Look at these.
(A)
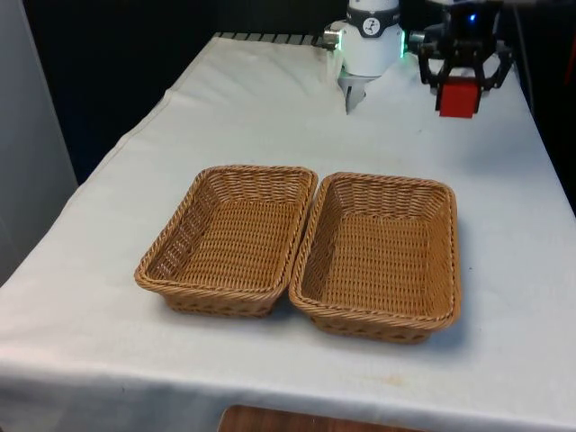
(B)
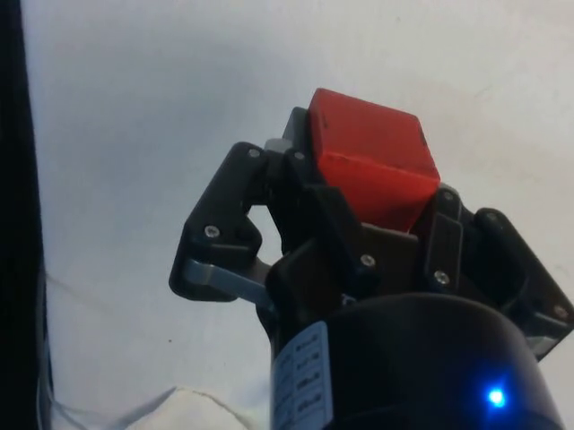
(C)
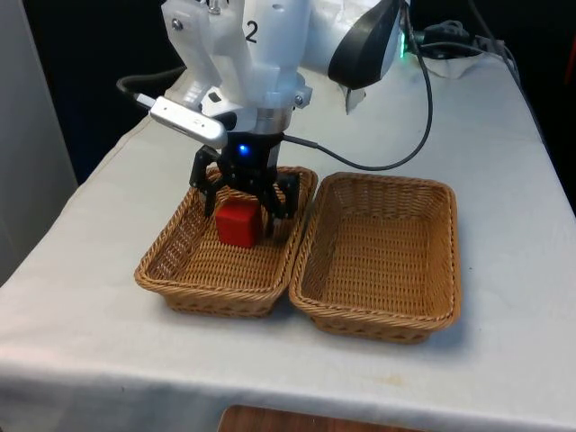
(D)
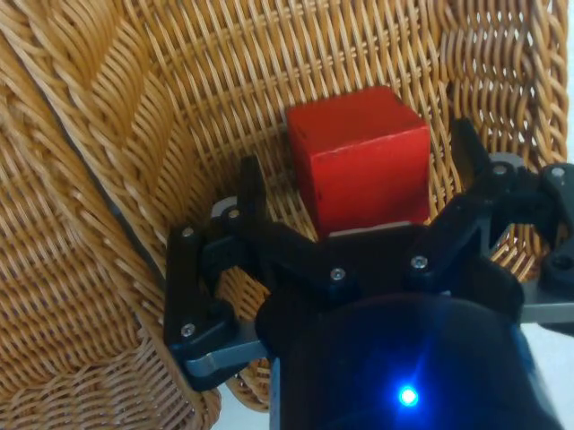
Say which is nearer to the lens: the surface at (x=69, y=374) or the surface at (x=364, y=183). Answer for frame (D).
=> The surface at (x=364, y=183) is the nearer one.
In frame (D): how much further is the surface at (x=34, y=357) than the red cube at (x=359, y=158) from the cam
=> 3.9 inches more distance.
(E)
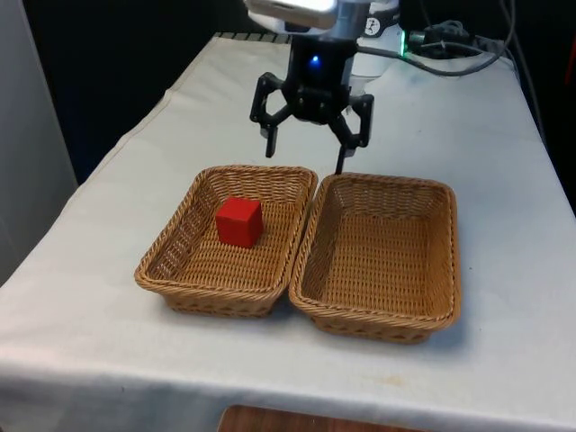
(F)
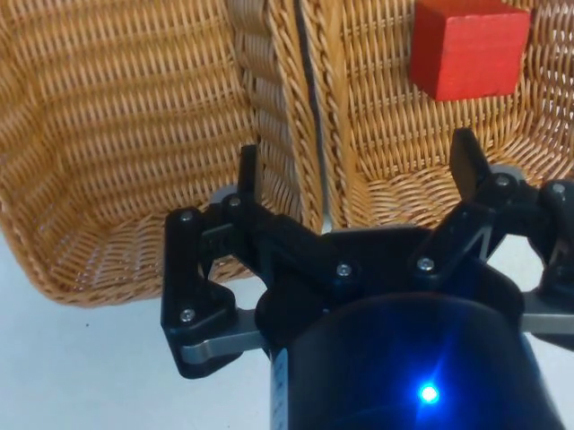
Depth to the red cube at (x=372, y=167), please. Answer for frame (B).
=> About 7.2 inches.
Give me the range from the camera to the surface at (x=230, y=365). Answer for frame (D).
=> I'd say 6.0 inches.
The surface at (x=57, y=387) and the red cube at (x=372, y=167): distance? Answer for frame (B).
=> ~22.6 inches
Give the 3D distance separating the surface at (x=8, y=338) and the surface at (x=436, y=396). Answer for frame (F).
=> Roughly 17.7 inches in a straight line.
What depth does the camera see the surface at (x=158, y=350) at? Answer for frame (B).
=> 23.1 inches, roughly.
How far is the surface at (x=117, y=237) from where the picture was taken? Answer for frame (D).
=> Maybe 8.9 inches.
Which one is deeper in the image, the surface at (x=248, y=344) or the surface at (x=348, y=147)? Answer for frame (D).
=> the surface at (x=348, y=147)
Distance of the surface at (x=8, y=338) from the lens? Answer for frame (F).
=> 18.1 inches, roughly.
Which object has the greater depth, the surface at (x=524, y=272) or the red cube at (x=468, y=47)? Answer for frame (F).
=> It's the surface at (x=524, y=272).
